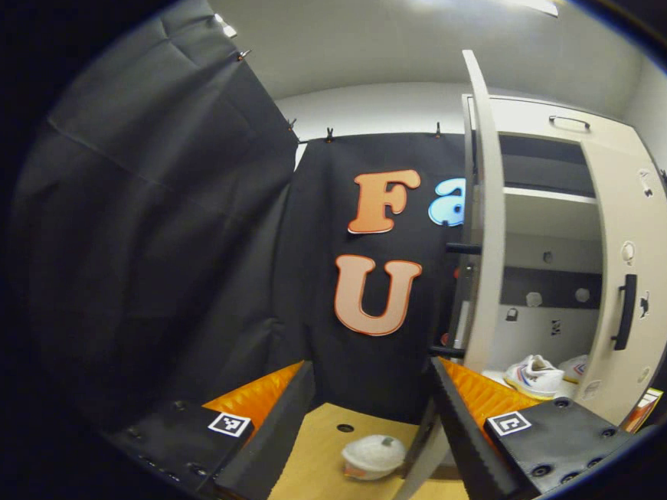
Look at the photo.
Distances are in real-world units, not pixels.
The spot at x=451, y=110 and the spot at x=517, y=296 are 50.6 in apart.
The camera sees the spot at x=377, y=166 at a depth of 39.1 in.
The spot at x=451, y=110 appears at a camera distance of 43.8 in.
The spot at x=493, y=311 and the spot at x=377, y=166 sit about 38.4 in from each other.
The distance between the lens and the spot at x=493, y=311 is 5.3 in.
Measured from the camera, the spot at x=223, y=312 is 28.4 in away.
